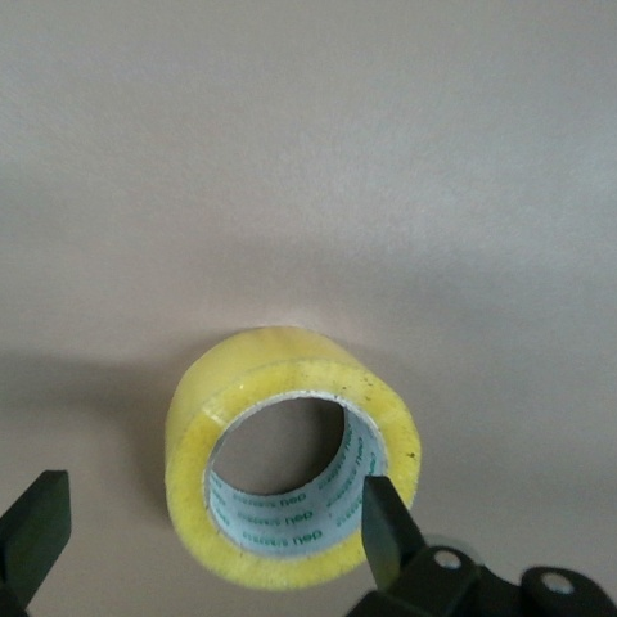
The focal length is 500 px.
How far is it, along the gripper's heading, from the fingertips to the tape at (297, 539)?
6.2 cm
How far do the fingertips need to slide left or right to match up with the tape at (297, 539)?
3.3 cm to the right
